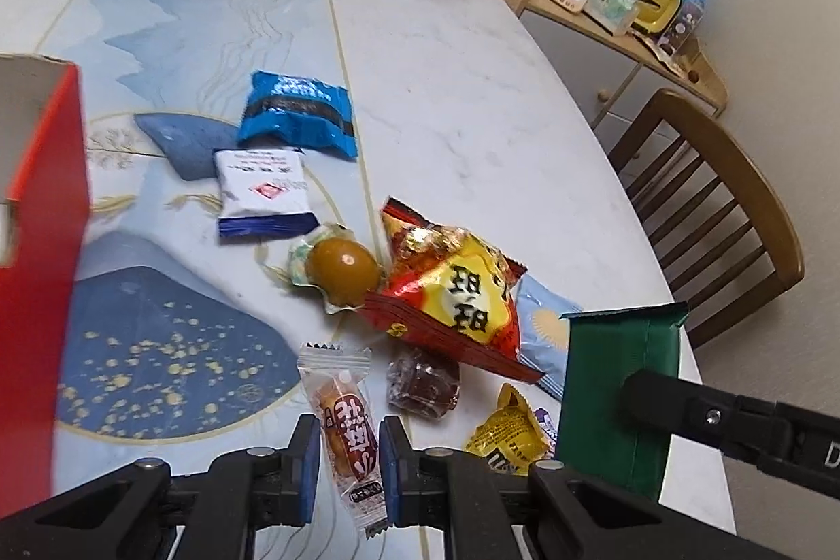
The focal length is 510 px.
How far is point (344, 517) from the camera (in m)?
0.240
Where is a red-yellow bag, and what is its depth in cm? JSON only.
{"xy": [456, 288], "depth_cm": 26.1}
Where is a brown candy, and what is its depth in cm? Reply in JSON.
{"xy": [420, 387], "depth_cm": 26.6}
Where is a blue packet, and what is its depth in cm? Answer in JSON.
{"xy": [298, 115], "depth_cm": 34.7}
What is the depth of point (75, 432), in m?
0.220
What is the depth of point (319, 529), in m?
0.233
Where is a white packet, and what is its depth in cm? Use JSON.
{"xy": [262, 192], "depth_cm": 30.8}
